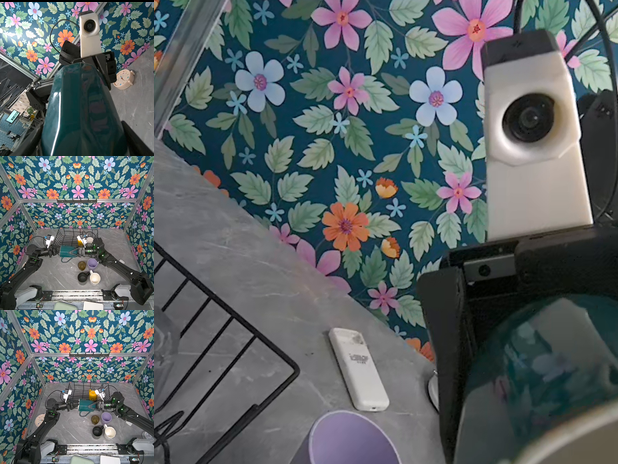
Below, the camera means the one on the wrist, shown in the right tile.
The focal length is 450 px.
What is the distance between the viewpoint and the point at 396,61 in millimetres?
761

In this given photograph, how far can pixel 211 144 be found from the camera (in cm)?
87.9

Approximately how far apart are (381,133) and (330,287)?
10.31 inches

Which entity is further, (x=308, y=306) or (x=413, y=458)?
(x=308, y=306)

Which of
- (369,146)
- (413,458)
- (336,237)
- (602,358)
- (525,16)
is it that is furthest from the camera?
(336,237)

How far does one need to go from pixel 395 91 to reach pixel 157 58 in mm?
388

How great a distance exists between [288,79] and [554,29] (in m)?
0.446

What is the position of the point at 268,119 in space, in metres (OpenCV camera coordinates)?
(-0.195, -0.179, 0.841)

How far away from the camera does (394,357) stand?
0.730 meters

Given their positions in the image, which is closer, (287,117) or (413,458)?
(413,458)

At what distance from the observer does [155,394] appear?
0.372 metres

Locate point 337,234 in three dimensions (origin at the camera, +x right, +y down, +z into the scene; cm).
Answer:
(-8.3, 0.9, 85.7)

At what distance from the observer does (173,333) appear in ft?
1.231

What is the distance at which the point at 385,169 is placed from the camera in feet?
2.642

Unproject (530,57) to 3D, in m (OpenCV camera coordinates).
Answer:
(0.055, -0.061, 0.166)

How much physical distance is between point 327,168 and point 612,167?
0.633m

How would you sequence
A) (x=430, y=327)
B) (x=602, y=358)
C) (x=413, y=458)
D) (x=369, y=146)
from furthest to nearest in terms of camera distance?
(x=369, y=146), (x=413, y=458), (x=430, y=327), (x=602, y=358)

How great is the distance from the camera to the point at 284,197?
867 mm

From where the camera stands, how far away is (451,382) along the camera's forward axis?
0.156m

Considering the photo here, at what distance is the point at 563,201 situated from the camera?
0.181 metres

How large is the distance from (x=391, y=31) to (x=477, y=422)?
74.1cm

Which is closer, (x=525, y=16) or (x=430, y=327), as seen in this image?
(x=430, y=327)

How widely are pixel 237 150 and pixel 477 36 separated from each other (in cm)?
45.9
